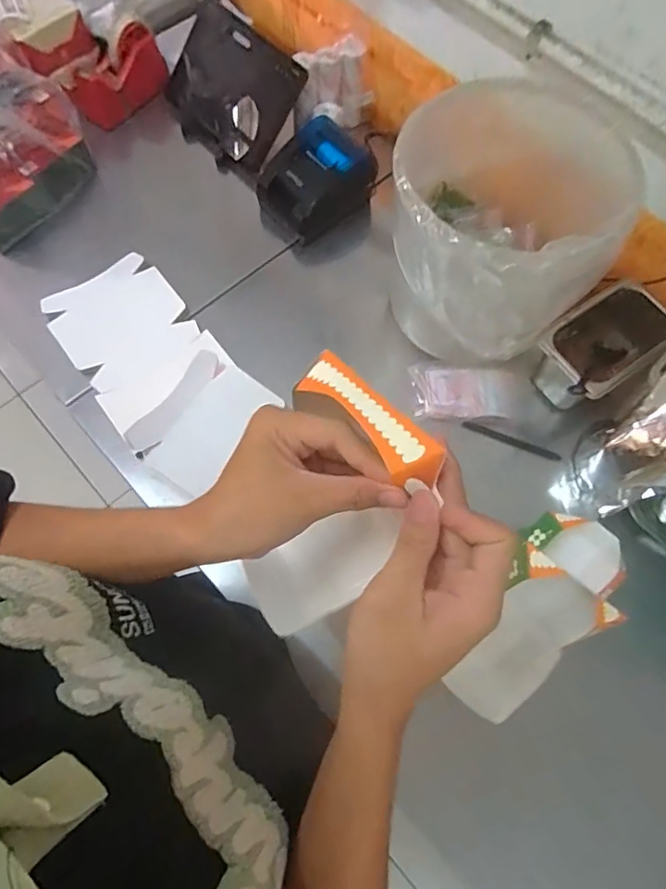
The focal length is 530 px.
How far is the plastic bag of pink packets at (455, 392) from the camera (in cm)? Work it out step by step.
Edges: (412, 388), (515, 394)
Physical size ~ 14.3 cm
Apparent size = sqrt((515 - 412)**2 + (394 - 388)**2) = 103 px
Distance = focal length * physical size / apparent size = 530 * 14.3 / 103 = 73.6 cm
